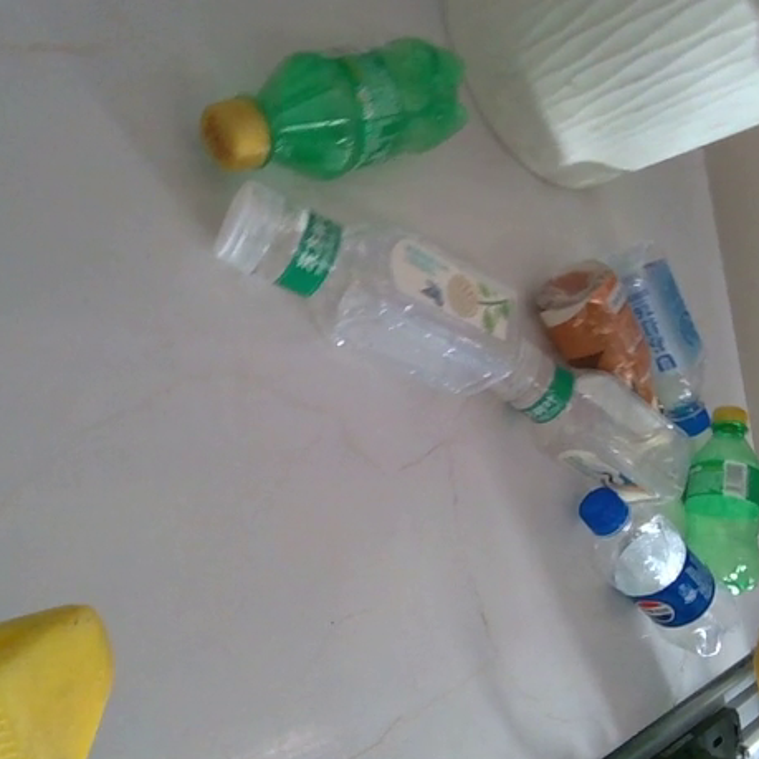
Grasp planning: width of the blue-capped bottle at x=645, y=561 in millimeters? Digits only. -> 55
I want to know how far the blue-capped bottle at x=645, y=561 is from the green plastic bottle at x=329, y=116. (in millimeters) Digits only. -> 347
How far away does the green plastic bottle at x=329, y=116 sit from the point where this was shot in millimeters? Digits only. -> 307
